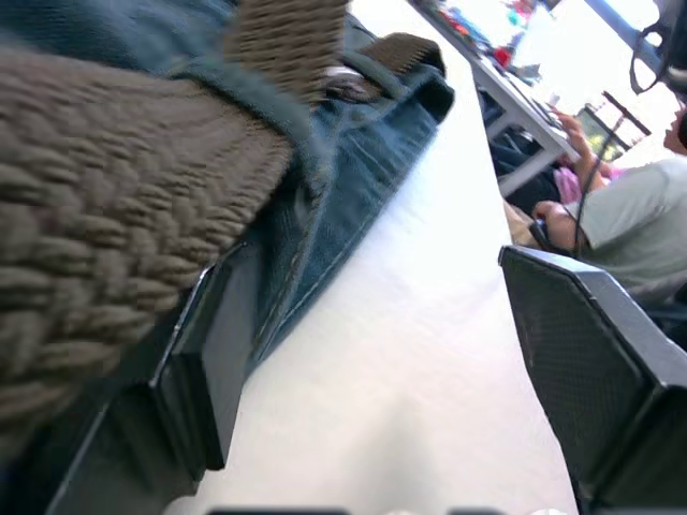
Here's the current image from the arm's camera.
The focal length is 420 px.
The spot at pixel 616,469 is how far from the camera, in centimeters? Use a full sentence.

The camera is separated from the spot at pixel 616,469 by 6.3 centimeters.

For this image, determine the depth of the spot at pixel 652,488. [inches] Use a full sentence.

The camera sees the spot at pixel 652,488 at a depth of 2.3 inches.

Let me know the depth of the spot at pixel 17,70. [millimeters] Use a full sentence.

The spot at pixel 17,70 appears at a camera distance of 64 millimeters.

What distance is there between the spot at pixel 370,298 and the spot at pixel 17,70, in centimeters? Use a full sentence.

As the crow flies, the spot at pixel 370,298 to the spot at pixel 17,70 is 11.5 centimeters.

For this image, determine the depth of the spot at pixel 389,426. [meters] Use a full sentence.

The distance from the camera to the spot at pixel 389,426 is 0.120 meters.

